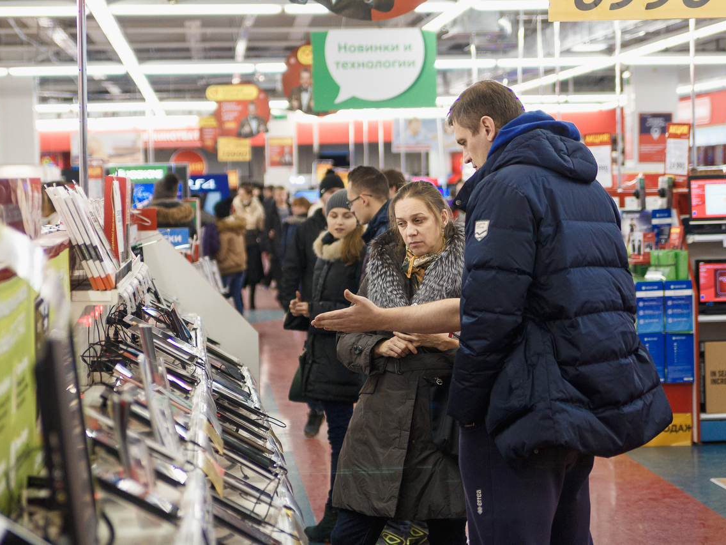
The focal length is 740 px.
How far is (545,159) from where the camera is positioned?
179 centimetres

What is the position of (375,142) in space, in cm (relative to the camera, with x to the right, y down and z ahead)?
(46, -466, 2628)

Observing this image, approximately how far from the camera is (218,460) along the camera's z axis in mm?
1900

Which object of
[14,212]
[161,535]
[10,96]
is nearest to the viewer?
[161,535]

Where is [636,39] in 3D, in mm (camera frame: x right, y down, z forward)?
(6133, -5230, 16414)

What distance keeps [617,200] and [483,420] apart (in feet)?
13.3

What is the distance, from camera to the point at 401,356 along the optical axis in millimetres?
2411

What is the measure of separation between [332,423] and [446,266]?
4.82 feet

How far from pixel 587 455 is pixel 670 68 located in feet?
57.7

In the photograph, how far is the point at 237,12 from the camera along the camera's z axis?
799 centimetres

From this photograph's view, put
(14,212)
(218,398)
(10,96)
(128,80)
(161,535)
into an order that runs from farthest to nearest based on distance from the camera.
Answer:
1. (128,80)
2. (10,96)
3. (218,398)
4. (14,212)
5. (161,535)

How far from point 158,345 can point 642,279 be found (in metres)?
3.61

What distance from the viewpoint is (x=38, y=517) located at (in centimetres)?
104

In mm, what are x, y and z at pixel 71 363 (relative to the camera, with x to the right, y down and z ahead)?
(-427, 133, 1084)

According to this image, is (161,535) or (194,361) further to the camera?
(194,361)

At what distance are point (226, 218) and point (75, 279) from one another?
7139 mm

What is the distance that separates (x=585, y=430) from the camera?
1.72 metres

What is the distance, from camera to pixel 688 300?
15.5 ft

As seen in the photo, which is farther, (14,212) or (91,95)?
(91,95)

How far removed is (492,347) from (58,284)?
1.03 meters

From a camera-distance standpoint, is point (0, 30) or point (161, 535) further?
point (0, 30)

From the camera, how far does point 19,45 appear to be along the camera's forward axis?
53.4 feet

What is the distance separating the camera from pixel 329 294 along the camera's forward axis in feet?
11.6
